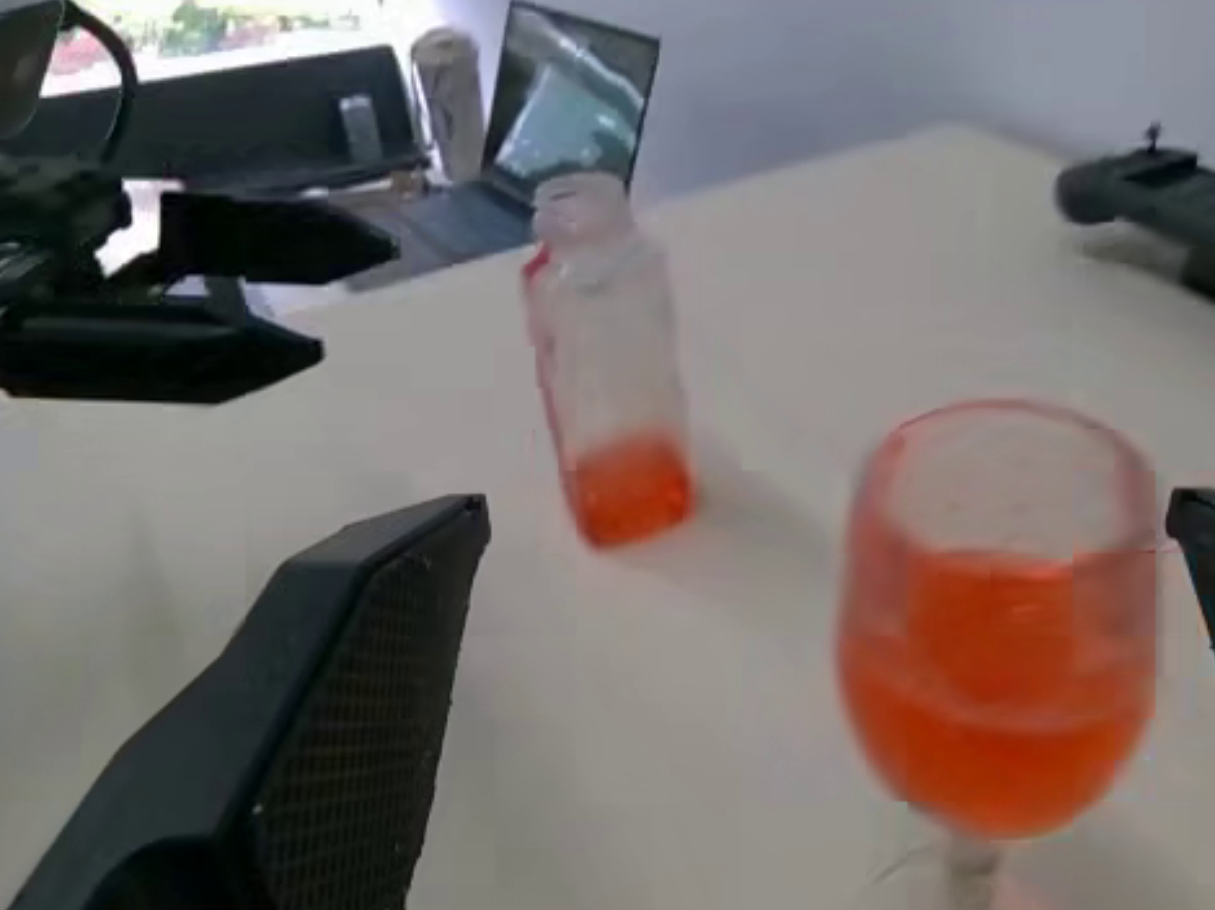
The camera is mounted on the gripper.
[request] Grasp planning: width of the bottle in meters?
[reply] 0.054 m.
